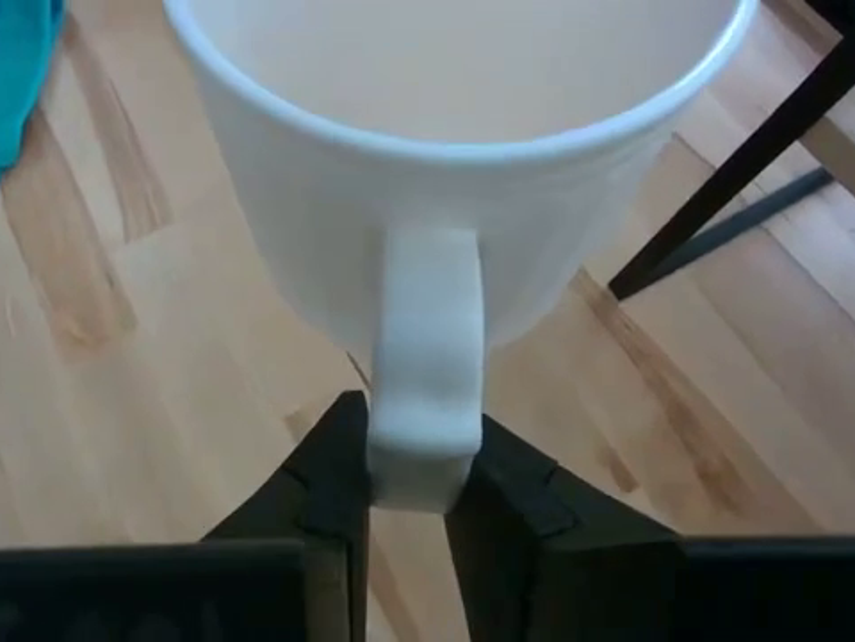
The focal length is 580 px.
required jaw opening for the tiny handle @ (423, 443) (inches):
0.6
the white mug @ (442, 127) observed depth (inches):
5.6
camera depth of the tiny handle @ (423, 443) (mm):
74
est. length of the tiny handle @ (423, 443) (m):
0.040
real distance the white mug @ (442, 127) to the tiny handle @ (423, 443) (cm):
9.3
